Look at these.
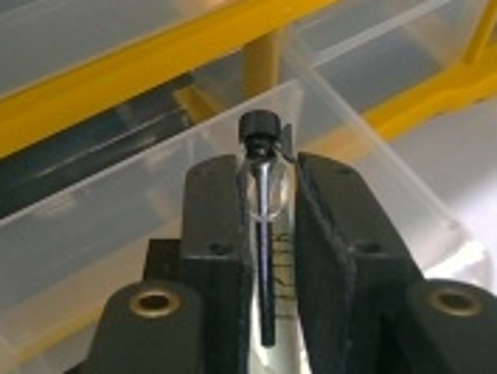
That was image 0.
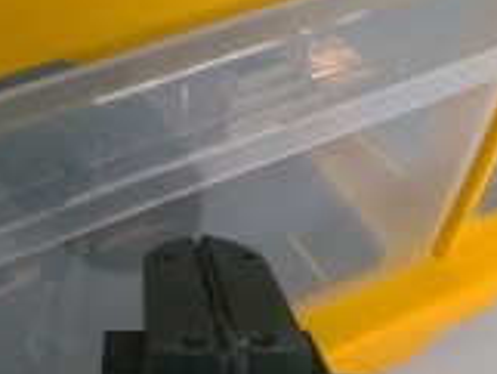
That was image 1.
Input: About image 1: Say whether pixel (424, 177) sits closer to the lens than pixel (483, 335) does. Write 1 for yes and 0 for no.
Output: 1
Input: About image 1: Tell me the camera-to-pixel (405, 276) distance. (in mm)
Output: 159 mm
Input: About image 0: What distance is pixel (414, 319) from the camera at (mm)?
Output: 72 mm
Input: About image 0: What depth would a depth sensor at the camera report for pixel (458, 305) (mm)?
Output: 75 mm
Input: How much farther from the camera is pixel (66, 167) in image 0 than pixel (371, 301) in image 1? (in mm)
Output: 99 mm
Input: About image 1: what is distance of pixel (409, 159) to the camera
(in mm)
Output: 135 mm
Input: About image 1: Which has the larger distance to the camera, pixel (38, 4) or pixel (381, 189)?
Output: pixel (381, 189)
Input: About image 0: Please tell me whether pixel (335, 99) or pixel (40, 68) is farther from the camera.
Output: pixel (335, 99)
